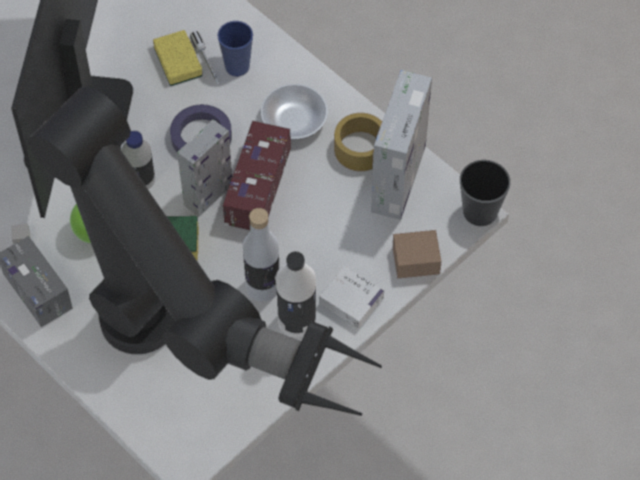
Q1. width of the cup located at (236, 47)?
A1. About 6 cm

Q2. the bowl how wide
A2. About 12 cm

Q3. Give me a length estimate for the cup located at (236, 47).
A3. About 10 cm

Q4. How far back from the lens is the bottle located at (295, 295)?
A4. About 276 cm

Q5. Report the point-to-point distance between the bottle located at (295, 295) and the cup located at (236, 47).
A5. About 62 cm

